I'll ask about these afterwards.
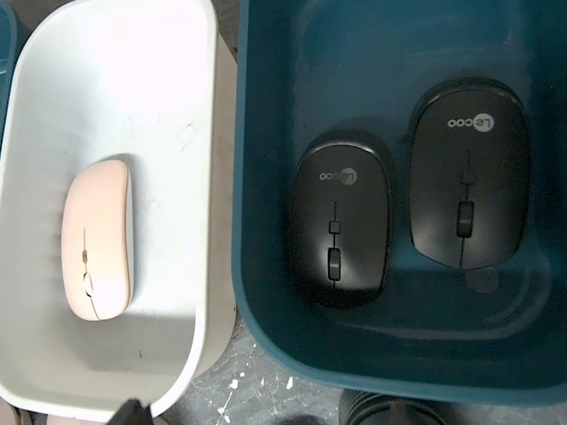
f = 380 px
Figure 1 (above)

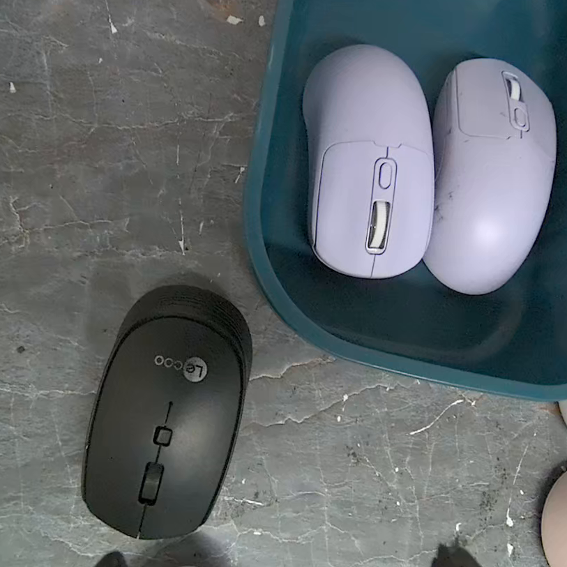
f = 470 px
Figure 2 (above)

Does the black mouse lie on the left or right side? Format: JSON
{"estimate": "left"}
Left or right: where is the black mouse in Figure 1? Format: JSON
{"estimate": "right"}
